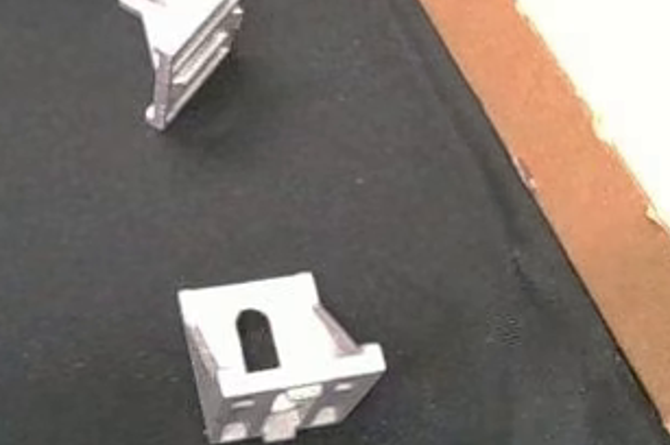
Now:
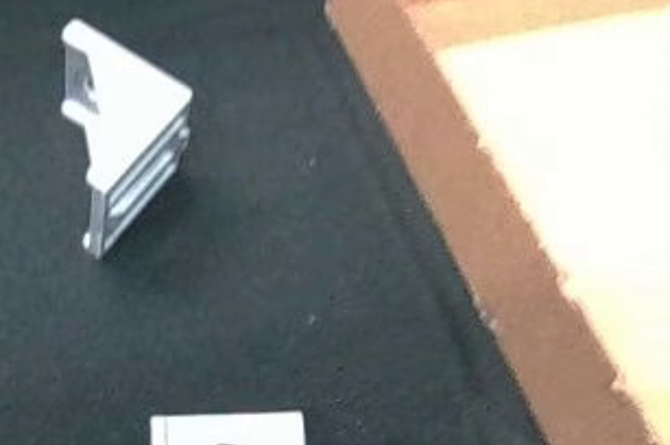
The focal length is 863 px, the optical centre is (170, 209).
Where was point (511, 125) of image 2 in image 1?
[545, 6]
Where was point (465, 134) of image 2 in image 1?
[503, 1]
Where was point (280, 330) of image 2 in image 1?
[332, 191]
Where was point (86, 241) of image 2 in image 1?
[149, 115]
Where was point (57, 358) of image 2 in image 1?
[128, 218]
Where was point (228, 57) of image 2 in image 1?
out of view
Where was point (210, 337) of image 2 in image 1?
[268, 197]
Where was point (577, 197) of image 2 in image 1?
[609, 69]
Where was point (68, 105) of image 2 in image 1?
out of view
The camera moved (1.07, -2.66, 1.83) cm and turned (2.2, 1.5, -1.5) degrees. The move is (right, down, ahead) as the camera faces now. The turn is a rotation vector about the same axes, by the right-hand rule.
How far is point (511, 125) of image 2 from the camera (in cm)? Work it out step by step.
In image 1: (545, 6)
Lens distortion: small
With the camera's turn undone = (545, 6) rotated by (-2.2, -1.5, 1.5) degrees = (520, 52)
Disparity in y = 52 - 125 = -73 px
Pixels from centre = 52 - 209 = -157 px
Depth = (focal length * move down - pixels from centre * move ahead) / disparity = (863 * (-2.66) - (-157) * 1.83) / (-73) = (-2295.58 - (-287.31)) / (-73) = -2008.27 / (-73) = 27.5 cm
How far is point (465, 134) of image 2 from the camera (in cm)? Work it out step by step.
In image 1: (503, 1)
Lens distortion: small
With the camera's turn undone = (503, 1) rotated by (-2.2, -1.5, 1.5) degrees = (479, 46)
Disparity in y = 46 - 134 = -88 px
Pixels from centre = 46 - 209 = -163 px
Depth = (focal length * move down - pixels from centre * move ahead) / disparity = (863 * (-2.66) - (-163) * 1.83) / (-88) = (-2295.58 - (-298.29)) / (-88) = -1997.29 / (-88) = 22.7 cm
